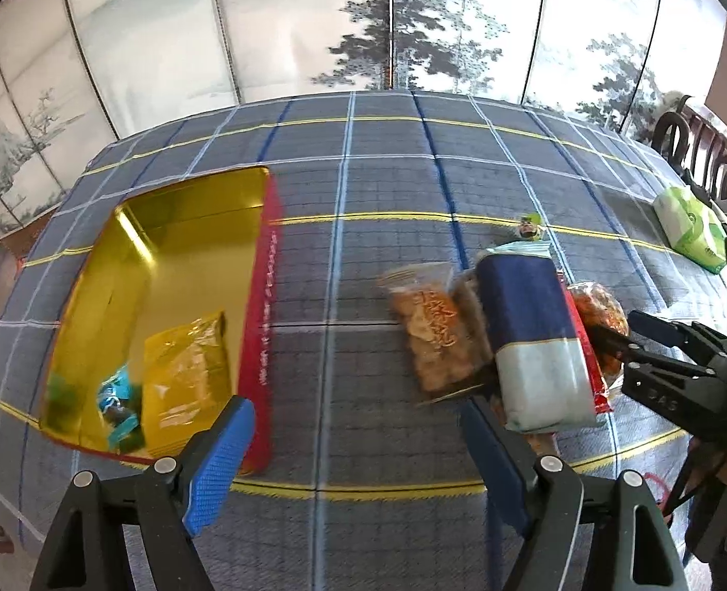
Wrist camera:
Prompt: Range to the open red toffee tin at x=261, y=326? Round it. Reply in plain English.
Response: Its depth is about 18 centimetres.

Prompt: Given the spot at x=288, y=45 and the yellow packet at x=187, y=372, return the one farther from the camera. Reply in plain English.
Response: The spot at x=288, y=45 is further.

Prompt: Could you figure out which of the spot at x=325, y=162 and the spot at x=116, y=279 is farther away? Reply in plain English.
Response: The spot at x=325, y=162 is deeper.

